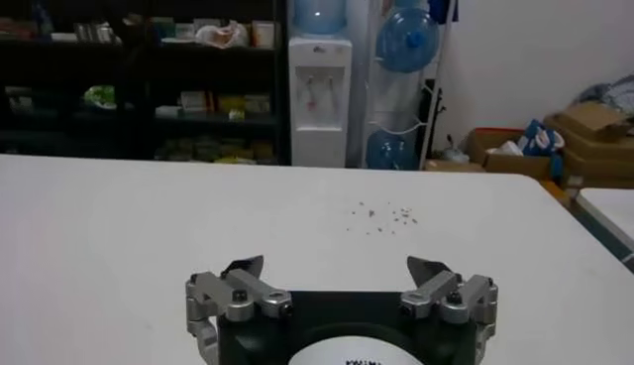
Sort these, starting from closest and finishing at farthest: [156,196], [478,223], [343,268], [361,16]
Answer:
[343,268] < [478,223] < [156,196] < [361,16]

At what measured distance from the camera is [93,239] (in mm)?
467

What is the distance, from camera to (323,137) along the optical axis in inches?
68.12

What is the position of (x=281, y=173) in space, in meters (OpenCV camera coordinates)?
(-0.077, -0.021, 0.642)

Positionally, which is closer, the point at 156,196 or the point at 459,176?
the point at 156,196

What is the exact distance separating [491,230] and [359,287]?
0.24 metres

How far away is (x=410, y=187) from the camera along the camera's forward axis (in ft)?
1.98

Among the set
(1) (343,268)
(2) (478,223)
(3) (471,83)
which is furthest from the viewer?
(3) (471,83)

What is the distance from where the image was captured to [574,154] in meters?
1.72

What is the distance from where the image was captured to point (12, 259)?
43.2cm

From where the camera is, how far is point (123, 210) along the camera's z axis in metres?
0.53

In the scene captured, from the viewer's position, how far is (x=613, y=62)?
187.0cm

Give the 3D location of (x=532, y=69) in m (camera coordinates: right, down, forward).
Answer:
(1.251, -0.671, 1.899)

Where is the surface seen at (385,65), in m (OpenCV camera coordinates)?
(0.312, -0.564, 1.552)

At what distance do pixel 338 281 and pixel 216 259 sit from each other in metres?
0.17

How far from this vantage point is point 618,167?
1.66 m

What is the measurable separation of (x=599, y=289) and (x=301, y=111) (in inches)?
56.66

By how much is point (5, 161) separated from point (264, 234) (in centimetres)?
60.0

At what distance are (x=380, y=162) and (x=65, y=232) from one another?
4.873ft

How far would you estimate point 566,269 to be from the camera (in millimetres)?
433

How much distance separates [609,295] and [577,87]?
2083 millimetres

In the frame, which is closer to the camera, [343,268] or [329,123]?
[343,268]

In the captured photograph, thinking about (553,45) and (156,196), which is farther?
(553,45)
